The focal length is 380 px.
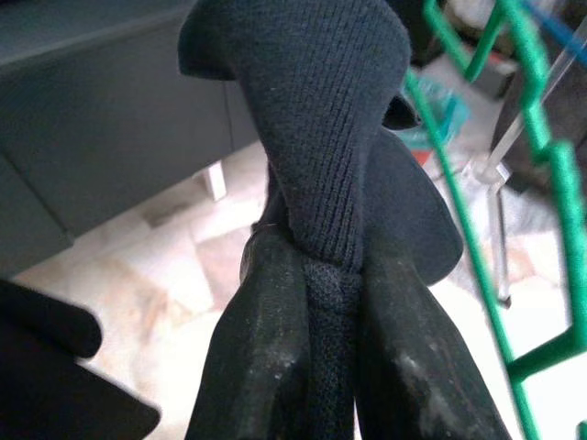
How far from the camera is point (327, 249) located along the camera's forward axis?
0.244ft

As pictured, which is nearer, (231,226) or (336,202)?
(336,202)

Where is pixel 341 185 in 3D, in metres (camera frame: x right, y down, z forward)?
(0.009, -0.007, 0.074)

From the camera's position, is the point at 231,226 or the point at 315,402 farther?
the point at 231,226

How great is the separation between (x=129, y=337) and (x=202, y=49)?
850 mm

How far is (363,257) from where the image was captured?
0.249 ft

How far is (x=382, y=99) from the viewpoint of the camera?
0.080m

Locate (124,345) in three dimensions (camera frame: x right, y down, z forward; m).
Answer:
(-0.372, 0.276, 0.803)

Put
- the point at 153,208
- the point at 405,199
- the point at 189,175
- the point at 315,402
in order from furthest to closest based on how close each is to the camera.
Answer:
the point at 153,208
the point at 189,175
the point at 405,199
the point at 315,402

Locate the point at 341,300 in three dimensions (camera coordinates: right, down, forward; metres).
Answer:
(0.009, 0.016, 0.072)

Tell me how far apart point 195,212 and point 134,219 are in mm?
161

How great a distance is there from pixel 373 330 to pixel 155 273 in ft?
3.013

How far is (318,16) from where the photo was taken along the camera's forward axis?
73 millimetres

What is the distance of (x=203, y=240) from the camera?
96.5cm

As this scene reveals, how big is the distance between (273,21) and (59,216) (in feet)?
2.325

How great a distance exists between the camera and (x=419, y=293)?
66 millimetres

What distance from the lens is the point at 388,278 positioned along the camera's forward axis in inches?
2.71

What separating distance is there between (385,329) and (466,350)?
14mm

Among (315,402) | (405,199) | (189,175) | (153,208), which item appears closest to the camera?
(315,402)

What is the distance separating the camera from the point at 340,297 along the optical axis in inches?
2.84

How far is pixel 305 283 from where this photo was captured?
0.073 metres

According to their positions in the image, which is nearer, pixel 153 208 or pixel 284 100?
pixel 284 100
